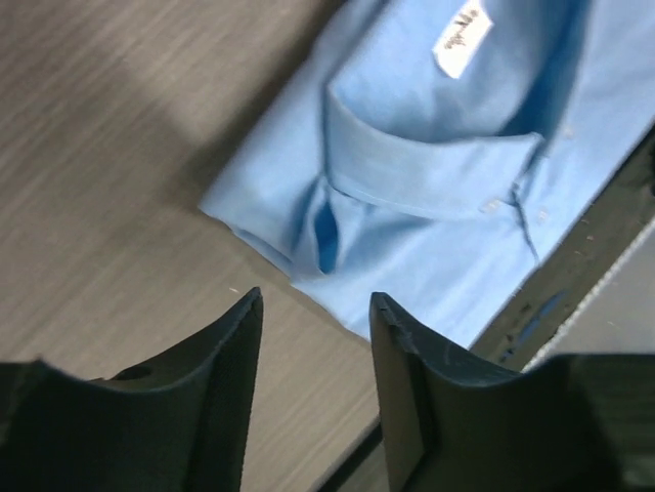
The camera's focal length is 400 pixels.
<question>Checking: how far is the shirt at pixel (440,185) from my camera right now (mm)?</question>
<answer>179 mm</answer>
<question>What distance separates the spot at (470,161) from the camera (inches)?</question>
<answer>7.0 in</answer>
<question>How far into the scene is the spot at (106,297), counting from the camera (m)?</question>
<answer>0.169 m</answer>
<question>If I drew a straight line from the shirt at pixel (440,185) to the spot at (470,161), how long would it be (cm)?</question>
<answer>1.6 cm</answer>
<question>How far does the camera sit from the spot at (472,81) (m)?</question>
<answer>0.185 m</answer>
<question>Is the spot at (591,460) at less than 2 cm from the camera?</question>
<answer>No</answer>
